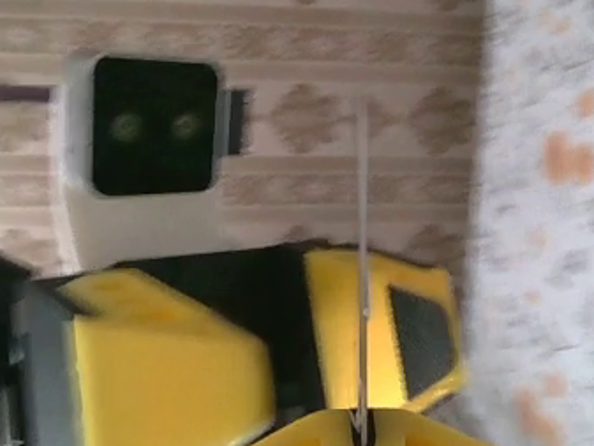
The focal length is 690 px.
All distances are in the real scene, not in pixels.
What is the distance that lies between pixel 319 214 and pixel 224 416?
566 mm

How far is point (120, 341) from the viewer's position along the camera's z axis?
13.1cm

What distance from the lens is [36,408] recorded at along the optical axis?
14.9 centimetres

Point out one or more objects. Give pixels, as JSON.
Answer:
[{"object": "card", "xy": [360, 256]}]

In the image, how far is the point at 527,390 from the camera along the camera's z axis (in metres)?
0.54

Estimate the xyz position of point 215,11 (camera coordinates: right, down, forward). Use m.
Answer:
(-0.074, -0.194, 0.627)

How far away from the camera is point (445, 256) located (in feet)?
2.36

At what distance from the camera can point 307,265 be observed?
0.20 metres

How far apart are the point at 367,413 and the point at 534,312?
0.47 metres

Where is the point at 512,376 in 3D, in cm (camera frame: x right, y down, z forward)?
(17.9, 12.7, 56.6)

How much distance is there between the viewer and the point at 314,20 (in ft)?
2.09

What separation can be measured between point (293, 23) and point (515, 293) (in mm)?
315

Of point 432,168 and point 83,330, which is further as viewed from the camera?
point 432,168

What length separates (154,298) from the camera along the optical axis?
0.510ft

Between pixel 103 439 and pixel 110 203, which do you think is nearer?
pixel 103 439

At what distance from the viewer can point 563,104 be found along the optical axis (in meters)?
0.46

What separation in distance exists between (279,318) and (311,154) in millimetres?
476

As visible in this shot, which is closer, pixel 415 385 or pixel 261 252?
pixel 415 385
